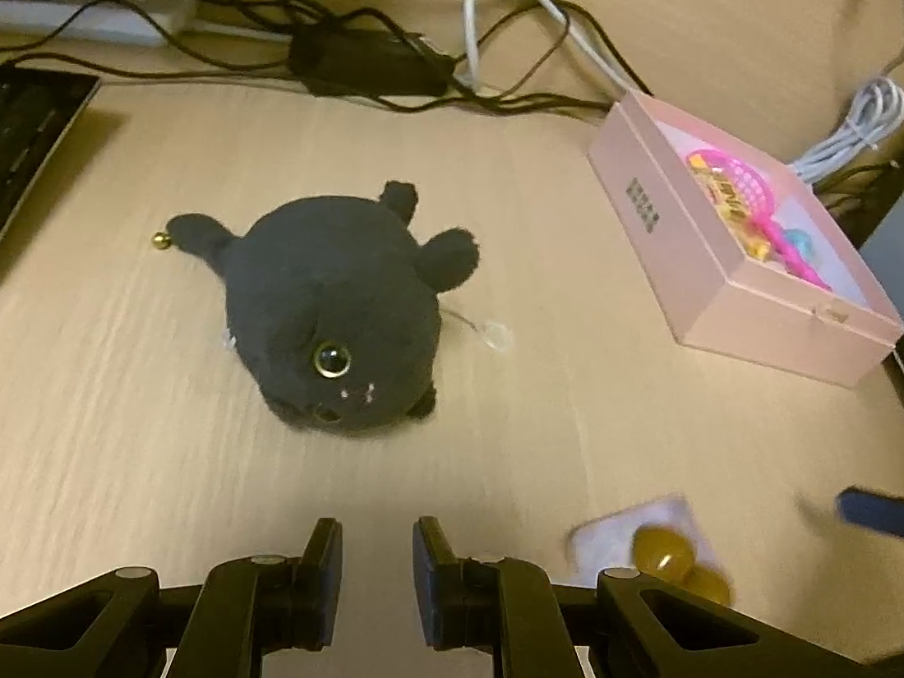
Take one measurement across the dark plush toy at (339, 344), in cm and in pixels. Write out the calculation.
True size ≈ 7.9 cm
Edge pixels: (315, 197), (353, 430)
Size in the image = sqrt((353 - 315)^2 + (430 - 197)^2) = 236 px
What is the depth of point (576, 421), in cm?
25.6
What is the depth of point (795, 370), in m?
0.335
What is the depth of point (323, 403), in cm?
18.3
